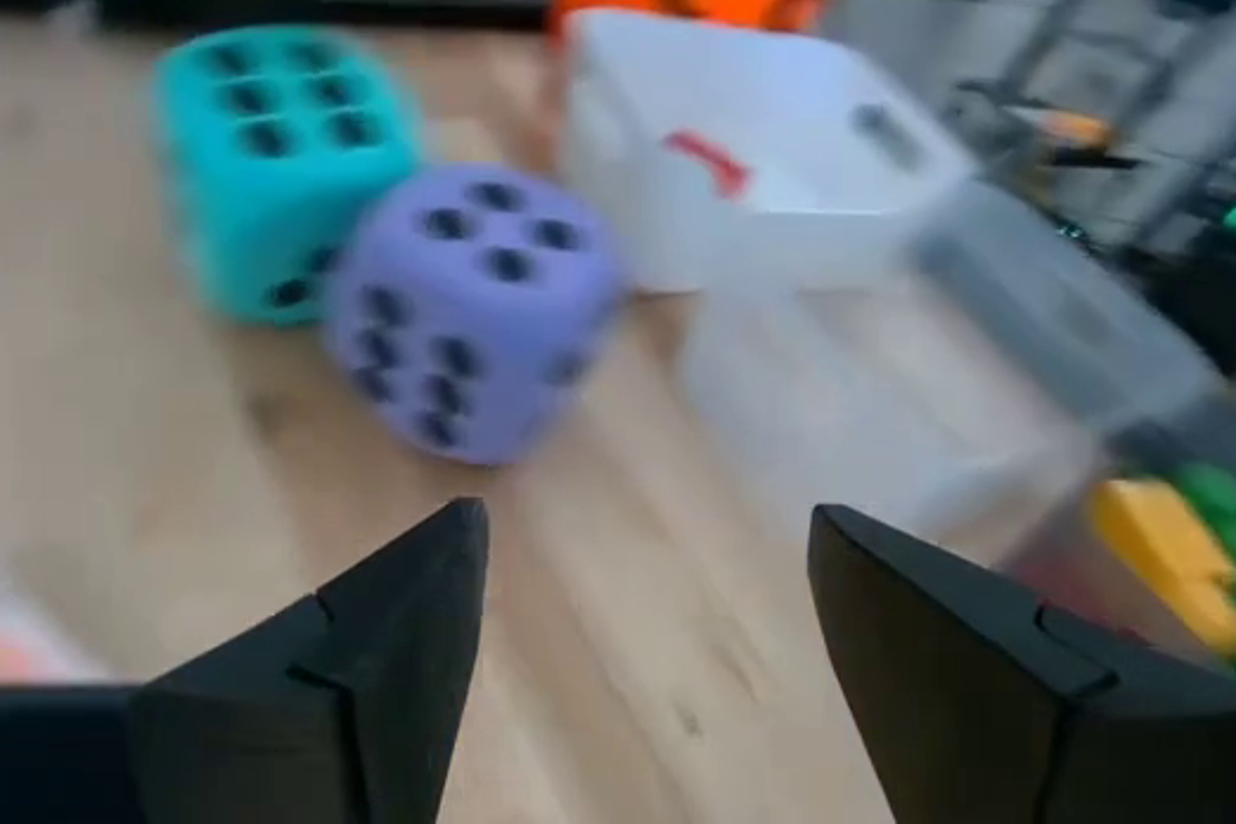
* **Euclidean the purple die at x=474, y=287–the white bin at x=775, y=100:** 32.8 cm.
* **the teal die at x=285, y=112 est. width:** 8.8 cm.
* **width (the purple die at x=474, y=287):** 8.4 cm.
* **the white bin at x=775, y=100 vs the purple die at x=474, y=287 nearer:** The purple die.
